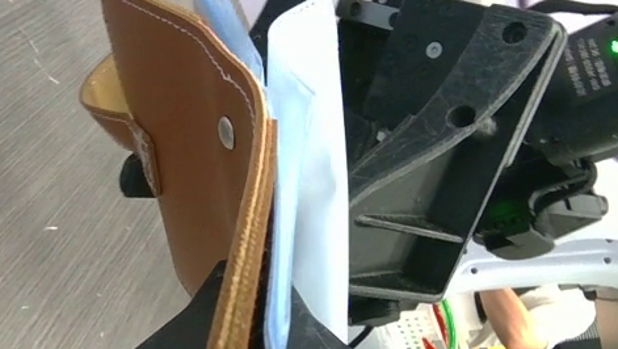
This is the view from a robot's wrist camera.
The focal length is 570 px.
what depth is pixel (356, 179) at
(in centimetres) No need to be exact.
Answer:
Around 17 centimetres.
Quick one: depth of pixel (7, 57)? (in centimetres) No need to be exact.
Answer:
Around 31 centimetres.
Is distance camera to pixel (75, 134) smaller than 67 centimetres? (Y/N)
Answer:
Y.
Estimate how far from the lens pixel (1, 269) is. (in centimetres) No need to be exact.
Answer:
Around 27 centimetres.
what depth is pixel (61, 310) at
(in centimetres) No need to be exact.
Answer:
Around 30 centimetres.
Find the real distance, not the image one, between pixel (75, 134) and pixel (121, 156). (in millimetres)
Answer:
Around 44 millimetres.
